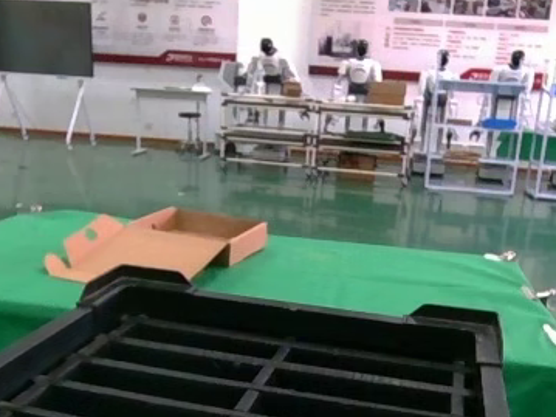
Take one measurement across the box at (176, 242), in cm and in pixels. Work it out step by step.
Physical size: about 41.1 cm
Edges: (65, 246), (264, 240)
Size in the image = sqrt((264 - 65)^2 + (246 - 240)^2) = 199 px
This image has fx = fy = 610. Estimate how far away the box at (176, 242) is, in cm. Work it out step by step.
Distance from the camera = focal length * physical size / size in the image = 610 * 41.1 / 199 = 126.0 cm
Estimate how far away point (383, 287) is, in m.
1.160
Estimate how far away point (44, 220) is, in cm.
143.3
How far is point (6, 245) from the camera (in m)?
1.233
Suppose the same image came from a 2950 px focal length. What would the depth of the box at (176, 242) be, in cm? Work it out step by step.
Distance from the camera = focal length * physical size / size in the image = 2950 * 41.1 / 199 = 609.3 cm
